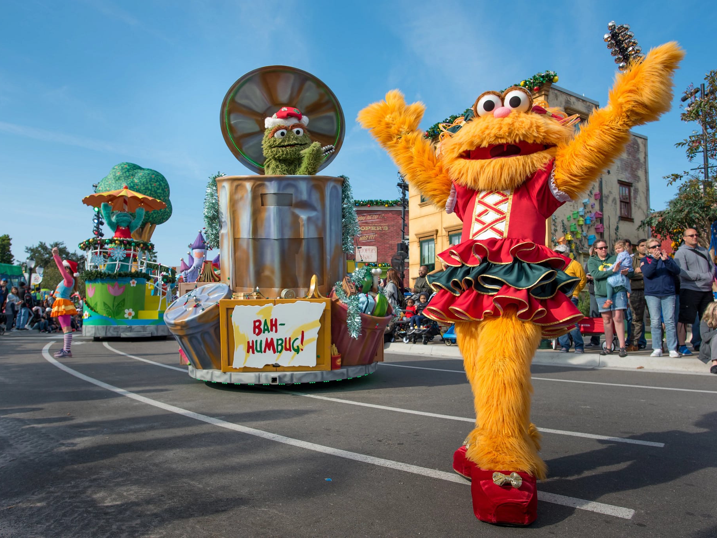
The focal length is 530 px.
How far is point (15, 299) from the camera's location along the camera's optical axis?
2076 centimetres

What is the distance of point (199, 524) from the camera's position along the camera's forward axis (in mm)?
2546

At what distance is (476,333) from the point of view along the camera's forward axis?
10.1 ft

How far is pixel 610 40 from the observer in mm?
13087

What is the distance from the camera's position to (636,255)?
10552mm

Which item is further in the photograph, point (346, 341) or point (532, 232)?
point (346, 341)

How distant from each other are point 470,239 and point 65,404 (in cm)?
475

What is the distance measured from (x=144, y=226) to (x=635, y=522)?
22436 millimetres

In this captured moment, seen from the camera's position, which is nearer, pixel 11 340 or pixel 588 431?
pixel 588 431

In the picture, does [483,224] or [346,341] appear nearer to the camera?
[483,224]

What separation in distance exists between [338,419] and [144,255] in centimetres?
1429

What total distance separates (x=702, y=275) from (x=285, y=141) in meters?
6.47

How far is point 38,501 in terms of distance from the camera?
290cm

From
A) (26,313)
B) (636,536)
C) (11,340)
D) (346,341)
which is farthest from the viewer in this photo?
(26,313)

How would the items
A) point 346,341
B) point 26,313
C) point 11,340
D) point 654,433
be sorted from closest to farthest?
1. point 654,433
2. point 346,341
3. point 11,340
4. point 26,313

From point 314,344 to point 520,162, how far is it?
12.0ft

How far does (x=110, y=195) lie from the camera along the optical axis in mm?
18564

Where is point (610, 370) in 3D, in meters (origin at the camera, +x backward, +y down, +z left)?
(-7.52, 1.46, -3.62)

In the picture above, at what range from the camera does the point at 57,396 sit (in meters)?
6.10

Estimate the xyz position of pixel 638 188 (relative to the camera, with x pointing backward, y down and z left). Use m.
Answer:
(-20.20, -3.11, -10.80)

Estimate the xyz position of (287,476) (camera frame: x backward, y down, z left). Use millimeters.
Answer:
(-3191, 1253, 429)

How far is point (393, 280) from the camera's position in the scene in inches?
456

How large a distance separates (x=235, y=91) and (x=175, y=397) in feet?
13.9
